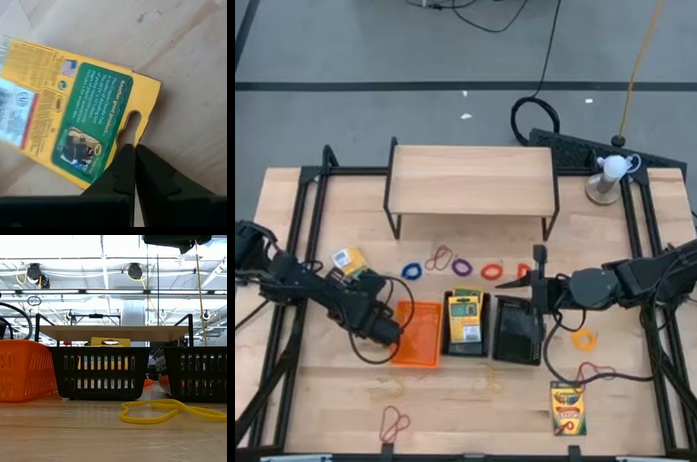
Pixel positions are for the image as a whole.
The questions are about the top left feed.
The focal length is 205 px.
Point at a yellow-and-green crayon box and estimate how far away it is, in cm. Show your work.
Position in the image: (62, 113)
Edge pixels: (43, 165), (85, 56)
Size in pixels = sqrt((85 - 43)**2 + (165 - 56)**2) = 117 px
Actual size ~ 7.0 cm
Depth = focal length * actual size / size in pixels = 205 * 7.0 / 117 = 12.3 cm
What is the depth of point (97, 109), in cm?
11.1
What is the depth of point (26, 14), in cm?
17.7
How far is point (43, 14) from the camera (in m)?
0.164
